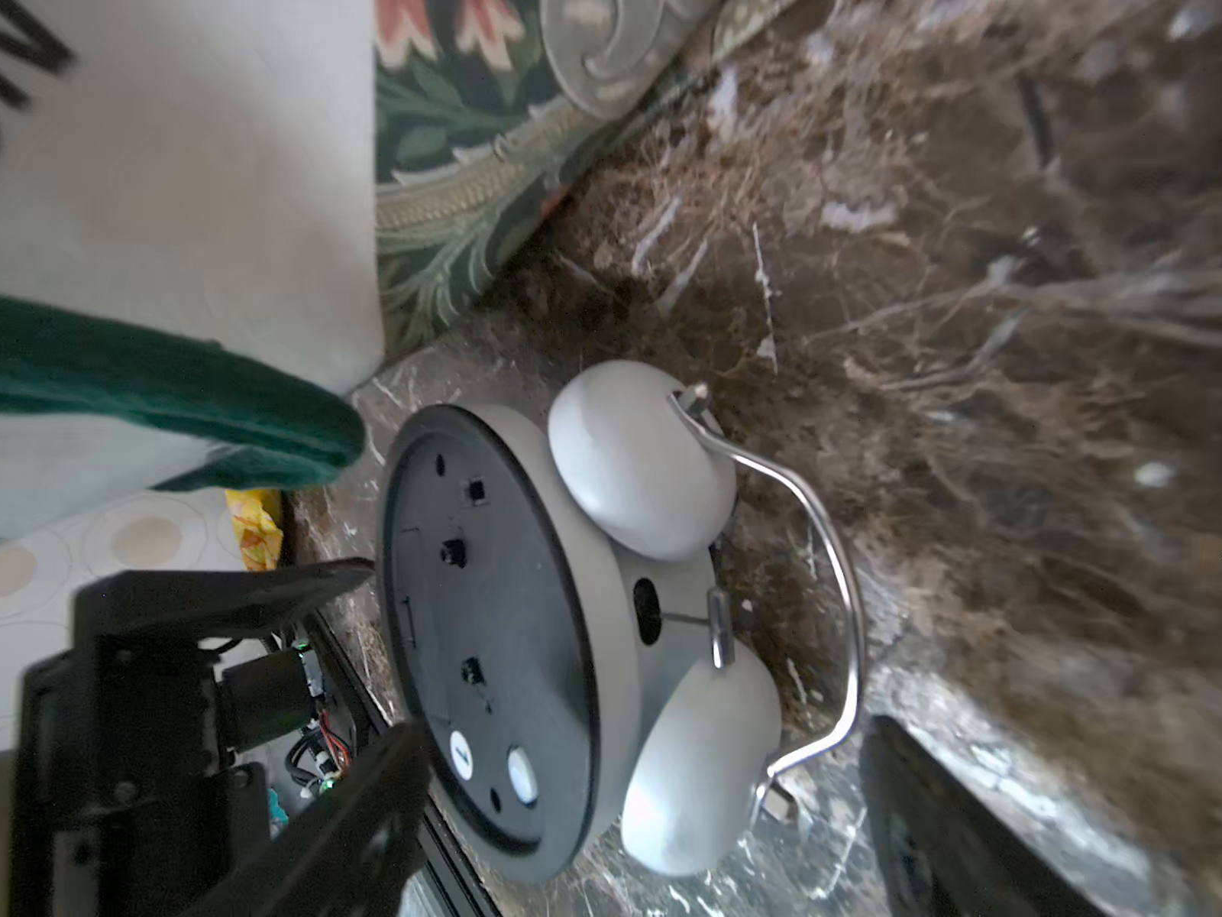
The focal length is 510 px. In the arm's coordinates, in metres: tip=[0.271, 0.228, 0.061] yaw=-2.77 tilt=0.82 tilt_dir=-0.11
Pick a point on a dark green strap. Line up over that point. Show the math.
Dark green strap: pixel (305, 441)
Going straight down, the gripper lands at: (702, 705)
Gap right in the picture ≈ -0.077 m
Gap up in the picture ≈ 0.049 m
Picture right, in the arm's axes = (cos(yaw), sin(yaw)) = (cos(-2.77), sin(-2.77)) = (-0.932, -0.363)
Picture up, in the arm's axes = (-sin(yaw), cos(yaw)) = (0.363, -0.932)
Move = gap right × picture right + gap up × picture up = -0.077 × (-0.932, -0.363) + 0.049 × (0.363, -0.932) = (0.090, -0.018) m
Goal = tip + move = (0.271, 0.228) + (0.090, -0.018) = (0.361, 0.210) m
Distance to move = √(0.090² + (-0.018)²) = 0.092 m
Lined up already (within 0.02 m)? 0.092 ≥ 0.02, so no
